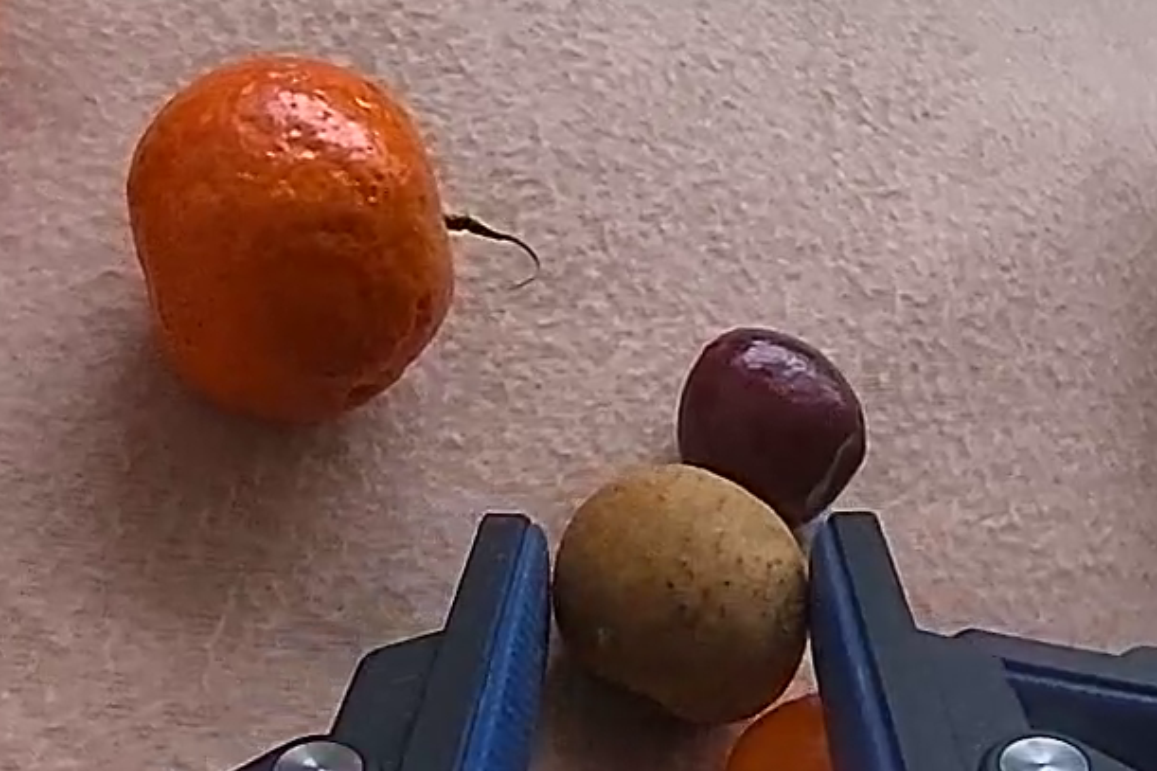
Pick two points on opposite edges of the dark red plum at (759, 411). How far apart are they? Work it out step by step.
True size ≈ 2.4 cm
Endpoints: (690, 369), (858, 471)
Apparent size = √((858 − 690)² + (471 − 369)²) = 197 px
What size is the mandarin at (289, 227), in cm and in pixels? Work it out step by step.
True size ≈ 4.0 cm
Endpoints: (249, 58), (335, 417)
Apparent size = √((335 − 249)² + (417 − 58)²) = 369 px
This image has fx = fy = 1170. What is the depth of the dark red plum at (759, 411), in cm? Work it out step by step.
Distance = focal length × true size / apparent size = 1170 × 2.4 / 197 = 14.3 cm
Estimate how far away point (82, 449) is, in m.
0.12
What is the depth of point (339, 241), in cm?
11.4
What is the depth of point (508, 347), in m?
0.15
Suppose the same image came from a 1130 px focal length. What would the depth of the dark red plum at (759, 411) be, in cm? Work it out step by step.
Distance = focal length × true size / apparent size = 1130 × 2.4 / 197 = 13.8 cm
